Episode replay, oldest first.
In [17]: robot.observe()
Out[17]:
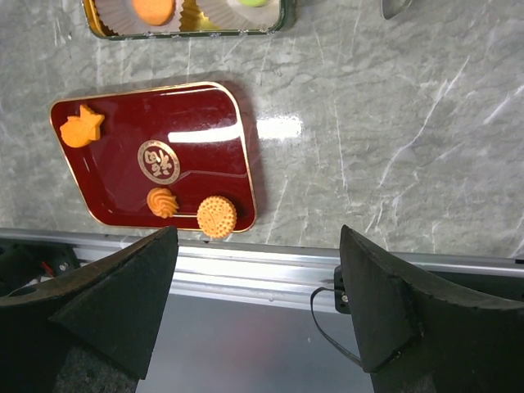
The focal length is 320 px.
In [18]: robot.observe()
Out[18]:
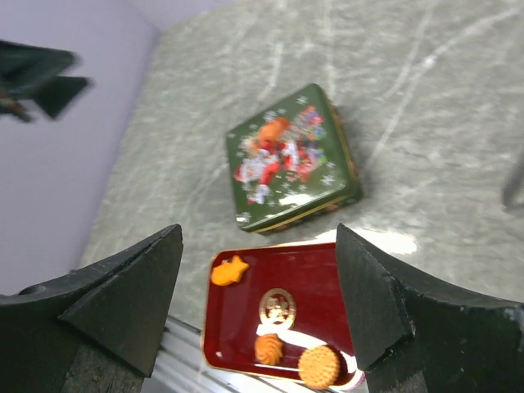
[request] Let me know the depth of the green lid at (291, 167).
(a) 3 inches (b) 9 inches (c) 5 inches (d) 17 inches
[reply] d
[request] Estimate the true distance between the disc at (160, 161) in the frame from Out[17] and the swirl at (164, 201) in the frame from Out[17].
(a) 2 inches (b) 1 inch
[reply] a
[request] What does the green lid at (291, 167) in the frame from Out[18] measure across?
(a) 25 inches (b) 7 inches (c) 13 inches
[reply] b
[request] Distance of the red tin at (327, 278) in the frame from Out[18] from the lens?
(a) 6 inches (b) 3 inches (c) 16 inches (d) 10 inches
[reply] c
